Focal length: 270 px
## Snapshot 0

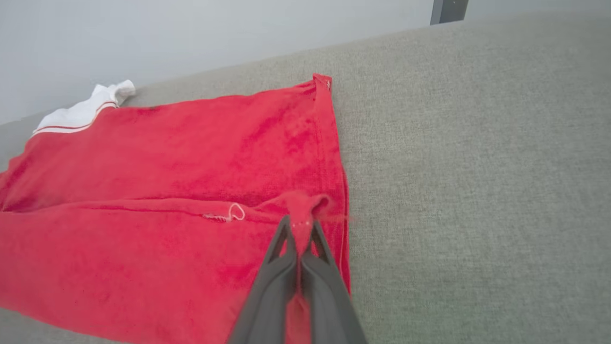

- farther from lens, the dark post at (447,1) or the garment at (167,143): dark post
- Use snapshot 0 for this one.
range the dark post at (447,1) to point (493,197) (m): 0.427
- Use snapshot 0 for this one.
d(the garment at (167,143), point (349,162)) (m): 0.181
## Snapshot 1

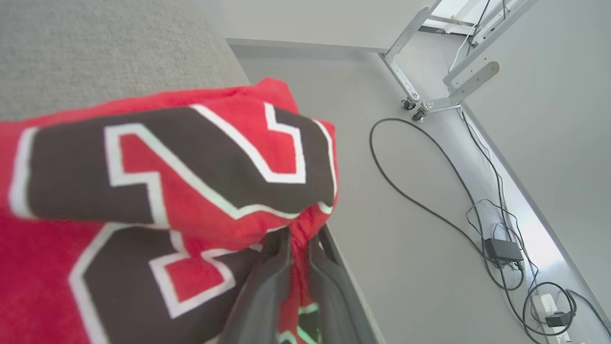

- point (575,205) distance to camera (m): 0.653
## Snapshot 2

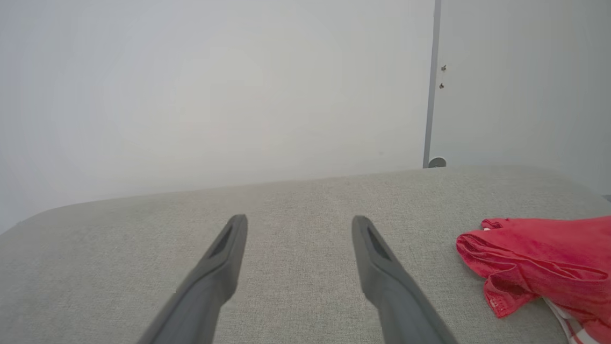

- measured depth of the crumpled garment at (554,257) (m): 0.223
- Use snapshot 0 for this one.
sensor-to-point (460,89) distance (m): 0.233
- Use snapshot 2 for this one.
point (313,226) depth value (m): 0.346
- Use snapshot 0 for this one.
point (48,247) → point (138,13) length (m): 0.427
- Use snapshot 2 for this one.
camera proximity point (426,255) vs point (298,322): point (298,322)
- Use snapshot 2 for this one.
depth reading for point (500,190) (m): 0.374
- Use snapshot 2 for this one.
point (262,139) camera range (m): 0.661
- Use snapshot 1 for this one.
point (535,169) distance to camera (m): 0.706
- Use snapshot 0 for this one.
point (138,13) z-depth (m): 0.449
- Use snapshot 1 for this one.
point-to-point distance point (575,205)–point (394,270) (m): 0.512
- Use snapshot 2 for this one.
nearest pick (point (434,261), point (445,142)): point (434,261)
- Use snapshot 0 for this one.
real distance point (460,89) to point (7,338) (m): 0.449
